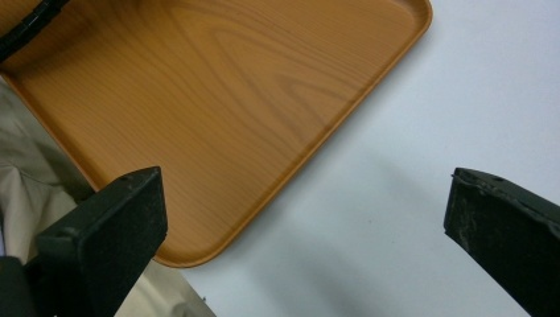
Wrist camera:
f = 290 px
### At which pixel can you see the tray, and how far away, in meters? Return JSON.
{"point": [231, 85], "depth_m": 0.215}

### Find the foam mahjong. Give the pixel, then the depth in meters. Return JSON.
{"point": null, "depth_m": null}

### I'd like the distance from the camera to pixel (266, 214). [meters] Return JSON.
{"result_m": 0.181}

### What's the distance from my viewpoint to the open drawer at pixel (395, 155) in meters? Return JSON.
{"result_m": null}

